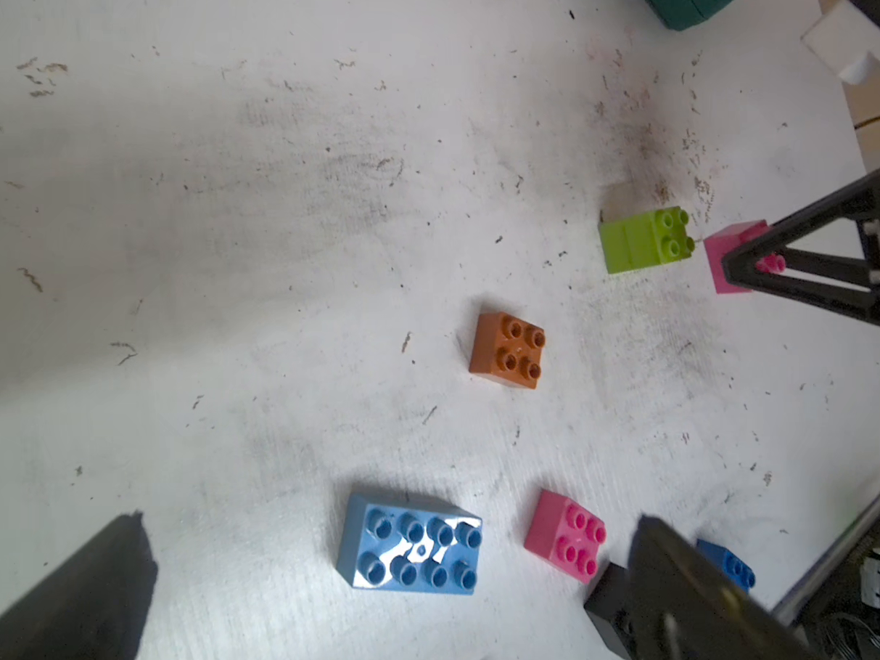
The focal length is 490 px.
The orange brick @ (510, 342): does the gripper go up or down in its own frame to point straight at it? down
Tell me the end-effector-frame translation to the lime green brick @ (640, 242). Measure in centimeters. right by 16.2 cm / down by 3.9 cm / forward by 22.2 cm
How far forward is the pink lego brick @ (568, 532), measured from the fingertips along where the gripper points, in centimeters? 10.7 cm
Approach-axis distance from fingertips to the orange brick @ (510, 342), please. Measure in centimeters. 14.9 cm
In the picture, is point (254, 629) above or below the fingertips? below
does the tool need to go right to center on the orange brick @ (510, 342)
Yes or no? yes
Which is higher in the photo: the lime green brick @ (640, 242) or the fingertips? the lime green brick @ (640, 242)
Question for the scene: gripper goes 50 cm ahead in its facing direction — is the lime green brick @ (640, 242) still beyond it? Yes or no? no
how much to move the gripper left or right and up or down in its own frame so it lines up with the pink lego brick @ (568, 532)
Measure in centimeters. right by 9.5 cm / down by 14.4 cm
